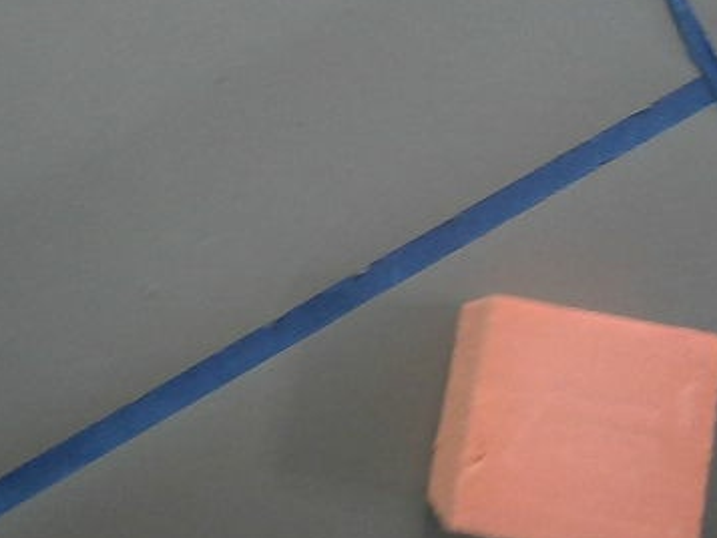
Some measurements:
which nearer the orange block near (581, 432) vs the point at (342, 482) ... orange block near (581, 432)
the point at (460, 81) / the orange block near (581, 432) distance (m) ... 0.13
the point at (175, 274) z-depth (m) ... 0.30
the point at (523, 412) depth (m) ... 0.24
dist the point at (501, 398) to the point at (175, 274) (m) ... 0.12
sensor-to-point at (577, 89) distance (m) ... 0.30
the point at (460, 81) depth (from camera) (m) ... 0.30
lens-to-point at (535, 388) distance (m) ... 0.24
